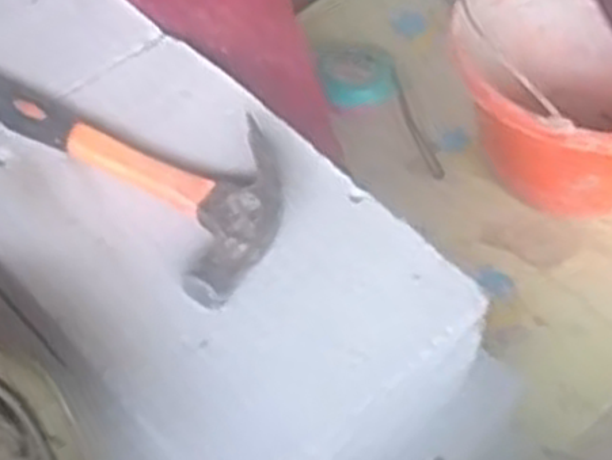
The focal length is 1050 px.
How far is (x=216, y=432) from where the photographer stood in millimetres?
567

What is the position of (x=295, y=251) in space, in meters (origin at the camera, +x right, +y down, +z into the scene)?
(-0.007, 0.013, 0.631)

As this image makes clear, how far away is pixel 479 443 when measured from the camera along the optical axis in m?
0.726

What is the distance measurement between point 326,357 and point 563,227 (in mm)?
502

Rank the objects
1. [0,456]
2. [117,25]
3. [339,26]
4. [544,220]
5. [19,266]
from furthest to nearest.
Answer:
[339,26] > [544,220] > [117,25] > [19,266] > [0,456]

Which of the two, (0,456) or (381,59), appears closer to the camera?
(0,456)

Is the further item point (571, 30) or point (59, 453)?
point (571, 30)

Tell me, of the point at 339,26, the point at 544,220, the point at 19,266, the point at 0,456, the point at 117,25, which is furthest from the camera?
the point at 339,26

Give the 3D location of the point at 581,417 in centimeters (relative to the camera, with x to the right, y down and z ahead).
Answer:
(23.2, 15.8, 92.0)

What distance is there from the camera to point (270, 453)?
559mm

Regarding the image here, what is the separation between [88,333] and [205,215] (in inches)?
3.80

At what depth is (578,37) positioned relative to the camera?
42.91 inches

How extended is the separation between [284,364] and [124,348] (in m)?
0.092

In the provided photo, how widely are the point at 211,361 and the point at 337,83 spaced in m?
0.527

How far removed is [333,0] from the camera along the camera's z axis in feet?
4.114

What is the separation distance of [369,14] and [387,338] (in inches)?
27.91

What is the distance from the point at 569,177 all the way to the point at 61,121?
1.532 feet

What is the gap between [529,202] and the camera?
104.9 cm

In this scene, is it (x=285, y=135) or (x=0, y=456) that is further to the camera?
(x=285, y=135)

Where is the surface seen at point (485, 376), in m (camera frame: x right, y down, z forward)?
(0.124, 0.102, 0.753)

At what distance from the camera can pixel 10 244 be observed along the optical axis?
0.639 meters

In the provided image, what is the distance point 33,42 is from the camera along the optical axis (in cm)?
73.6

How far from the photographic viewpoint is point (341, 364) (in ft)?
1.930
